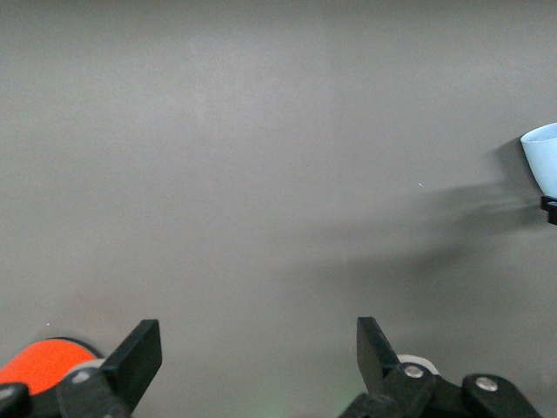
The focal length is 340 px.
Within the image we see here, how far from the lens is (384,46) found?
52.2cm

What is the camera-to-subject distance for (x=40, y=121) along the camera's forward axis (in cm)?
55.9

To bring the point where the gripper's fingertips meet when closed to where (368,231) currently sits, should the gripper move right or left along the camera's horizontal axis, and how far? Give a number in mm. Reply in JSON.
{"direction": "right", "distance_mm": 161}

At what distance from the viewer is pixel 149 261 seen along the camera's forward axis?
0.60 metres

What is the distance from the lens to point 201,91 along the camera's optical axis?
1.782ft

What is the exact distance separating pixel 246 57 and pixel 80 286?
502 millimetres

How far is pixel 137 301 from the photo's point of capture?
620mm

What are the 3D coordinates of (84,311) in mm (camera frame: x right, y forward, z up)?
(-368, 627, -185)

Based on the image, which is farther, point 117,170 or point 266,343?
point 266,343

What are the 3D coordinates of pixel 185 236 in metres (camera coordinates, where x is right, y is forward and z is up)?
(-0.167, 0.592, -0.042)

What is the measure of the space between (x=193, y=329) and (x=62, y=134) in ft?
1.35

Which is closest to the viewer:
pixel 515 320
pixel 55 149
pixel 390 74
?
pixel 390 74

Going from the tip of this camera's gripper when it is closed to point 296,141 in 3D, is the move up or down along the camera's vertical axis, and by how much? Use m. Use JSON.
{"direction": "up", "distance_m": 0.179}

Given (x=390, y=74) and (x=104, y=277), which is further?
(x=104, y=277)

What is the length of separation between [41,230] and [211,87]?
39.6cm

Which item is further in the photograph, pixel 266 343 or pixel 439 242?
pixel 266 343

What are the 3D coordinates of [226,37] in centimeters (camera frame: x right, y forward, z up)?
(-8.6, 52.6, 27.4)

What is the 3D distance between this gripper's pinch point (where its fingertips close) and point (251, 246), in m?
0.43

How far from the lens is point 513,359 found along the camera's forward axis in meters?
0.62

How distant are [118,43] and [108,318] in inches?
18.93

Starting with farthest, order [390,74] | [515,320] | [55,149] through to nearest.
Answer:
[515,320] > [55,149] > [390,74]

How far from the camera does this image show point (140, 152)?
1.854ft

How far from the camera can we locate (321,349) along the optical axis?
0.63 meters

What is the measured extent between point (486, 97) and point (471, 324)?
0.39 meters

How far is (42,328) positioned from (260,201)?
0.49 metres

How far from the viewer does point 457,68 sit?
52.5cm

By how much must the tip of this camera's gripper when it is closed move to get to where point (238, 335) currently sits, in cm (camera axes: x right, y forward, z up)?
(-6.8, 46.2, -16.6)
